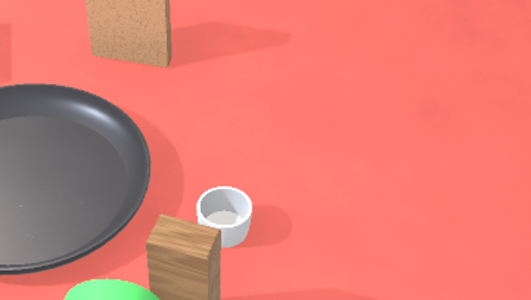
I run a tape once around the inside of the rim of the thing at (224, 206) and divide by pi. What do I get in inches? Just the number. 1.2
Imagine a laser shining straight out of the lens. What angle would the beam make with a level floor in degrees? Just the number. 45
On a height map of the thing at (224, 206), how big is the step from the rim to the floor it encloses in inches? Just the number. 0.7
